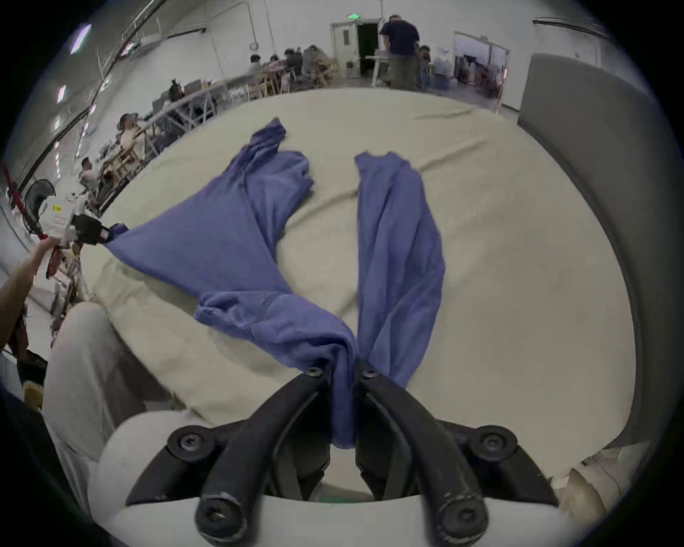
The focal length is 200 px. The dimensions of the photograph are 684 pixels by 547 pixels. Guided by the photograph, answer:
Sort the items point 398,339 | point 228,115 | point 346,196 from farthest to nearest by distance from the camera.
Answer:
1. point 228,115
2. point 346,196
3. point 398,339

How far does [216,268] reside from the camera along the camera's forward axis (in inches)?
8.65

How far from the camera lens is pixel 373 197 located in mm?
252

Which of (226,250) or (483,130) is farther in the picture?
(483,130)

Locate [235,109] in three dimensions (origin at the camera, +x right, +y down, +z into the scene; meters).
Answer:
(-0.697, -1.077, 0.915)

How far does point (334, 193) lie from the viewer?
281 mm

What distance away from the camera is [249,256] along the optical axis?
0.226 metres

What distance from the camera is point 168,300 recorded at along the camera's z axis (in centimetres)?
21.4

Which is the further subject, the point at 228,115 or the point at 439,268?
the point at 228,115

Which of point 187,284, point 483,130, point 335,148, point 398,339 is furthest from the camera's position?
point 483,130

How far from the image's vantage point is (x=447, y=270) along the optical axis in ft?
0.669

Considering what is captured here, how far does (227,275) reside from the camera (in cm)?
21.5

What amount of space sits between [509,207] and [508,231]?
68mm

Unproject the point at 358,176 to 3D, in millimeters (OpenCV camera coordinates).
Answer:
(27, -156, 299)

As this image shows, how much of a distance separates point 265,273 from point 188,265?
121 millimetres

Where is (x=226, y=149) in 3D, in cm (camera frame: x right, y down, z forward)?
(-33.5, -36.2, 45.5)

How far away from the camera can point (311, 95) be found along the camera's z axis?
77.8 cm

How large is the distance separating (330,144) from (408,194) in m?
0.246

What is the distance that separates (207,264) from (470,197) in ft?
1.287

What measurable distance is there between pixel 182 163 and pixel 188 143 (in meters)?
0.336

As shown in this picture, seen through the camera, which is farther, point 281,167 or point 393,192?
point 281,167

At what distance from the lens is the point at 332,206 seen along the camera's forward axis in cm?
26.7
